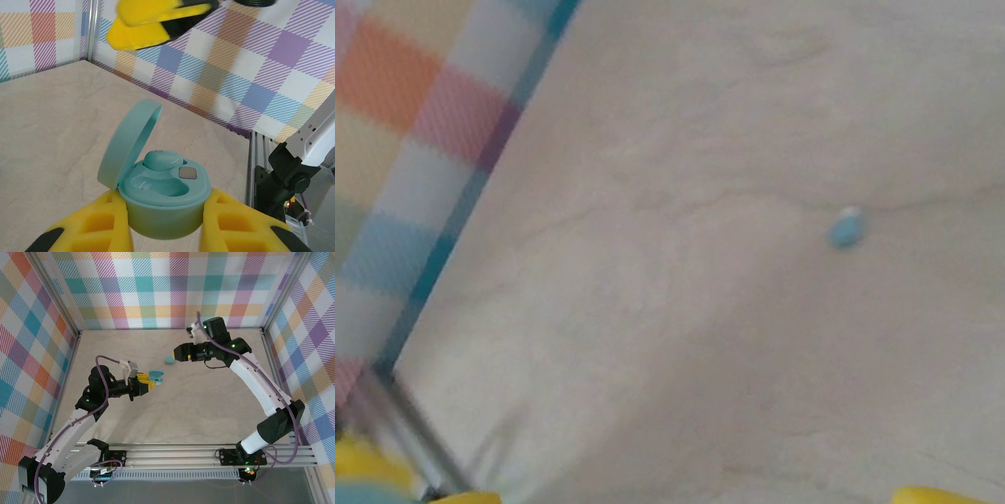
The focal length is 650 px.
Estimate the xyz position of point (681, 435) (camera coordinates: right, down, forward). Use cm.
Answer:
(0.8, 13.2, 46.1)

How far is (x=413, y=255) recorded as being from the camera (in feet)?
2.46

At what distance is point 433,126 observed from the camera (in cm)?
70.9

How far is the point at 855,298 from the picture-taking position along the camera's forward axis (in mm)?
410

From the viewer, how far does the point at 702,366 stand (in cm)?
46.7

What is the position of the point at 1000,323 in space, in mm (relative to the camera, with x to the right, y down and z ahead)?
(183, 39, 353)

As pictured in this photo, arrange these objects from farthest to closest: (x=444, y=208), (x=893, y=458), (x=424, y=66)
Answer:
1. (x=444, y=208)
2. (x=424, y=66)
3. (x=893, y=458)

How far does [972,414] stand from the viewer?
1.141 ft

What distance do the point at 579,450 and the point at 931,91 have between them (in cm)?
37.0

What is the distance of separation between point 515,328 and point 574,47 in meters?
0.29

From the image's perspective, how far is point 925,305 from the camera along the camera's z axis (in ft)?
1.25

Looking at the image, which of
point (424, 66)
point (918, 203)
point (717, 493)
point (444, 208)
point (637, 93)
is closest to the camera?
point (918, 203)

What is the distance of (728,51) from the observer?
0.54m

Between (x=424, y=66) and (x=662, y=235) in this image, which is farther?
(x=424, y=66)

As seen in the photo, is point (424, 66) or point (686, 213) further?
point (424, 66)

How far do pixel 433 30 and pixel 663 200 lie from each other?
32.7 centimetres

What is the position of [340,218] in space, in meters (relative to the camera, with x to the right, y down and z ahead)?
(-0.343, -0.034, 0.681)

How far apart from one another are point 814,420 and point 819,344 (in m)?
0.05

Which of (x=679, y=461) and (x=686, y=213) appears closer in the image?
(x=679, y=461)

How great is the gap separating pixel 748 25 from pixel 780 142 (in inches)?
4.69

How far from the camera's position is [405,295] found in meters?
0.76

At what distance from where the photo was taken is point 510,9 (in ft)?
2.35

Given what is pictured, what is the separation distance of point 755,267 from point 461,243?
376 millimetres
